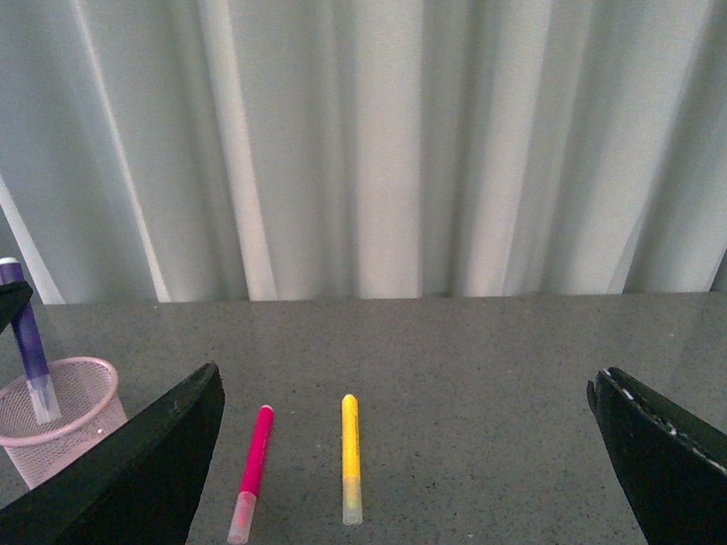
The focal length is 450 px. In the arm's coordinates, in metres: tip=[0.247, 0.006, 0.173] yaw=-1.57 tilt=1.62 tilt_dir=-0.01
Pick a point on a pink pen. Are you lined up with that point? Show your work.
Pink pen: at (248, 494)
Going straight down, the gripper lands: below the picture
Error right in the picture ~ -0.109 m
Error up in the picture ~ 0.167 m
Picture right, in the arm's axes = (cos(yaw), sin(yaw)) = (cos(-1.57), sin(-1.57)) = (0.001, -1.000)
Picture up, in the arm's axes = (-sin(yaw), cos(yaw)) = (1.000, 0.001)
Move = error right * picture right + error up * picture up = -0.109 * (0.001, -1.000) + 0.167 * (1.000, 0.001) = (0.167, 0.109) m
New position = tip + move = (0.247, 0.006) + (0.167, 0.109) = (0.414, 0.115) m
Distance to move = sqrt(0.167**2 + 0.109**2) = 0.199 m
Lined up (within 0.02 m)? 0.199 >= 0.02, so no
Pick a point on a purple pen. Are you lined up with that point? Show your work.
Purple pen: at (41, 388)
Going straight down, the gripper lands: below the picture
Error right in the picture ~ -0.266 m
Error up in the picture ~ 0.196 m
Picture right, in the arm's axes = (cos(yaw), sin(yaw)) = (cos(-1.57), sin(-1.57)) = (0.001, -1.000)
Picture up, in the arm's axes = (-sin(yaw), cos(yaw)) = (1.000, 0.001)
Move = error right * picture right + error up * picture up = -0.266 * (0.001, -1.000) + 0.196 * (1.000, 0.001) = (0.196, 0.266) m
New position = tip + move = (0.247, 0.006) + (0.196, 0.266) = (0.443, 0.272) m
Distance to move = sqrt(0.196**2 + 0.266**2) = 0.330 m
Lined up (within 0.02 m)? 0.330 >= 0.02, so no
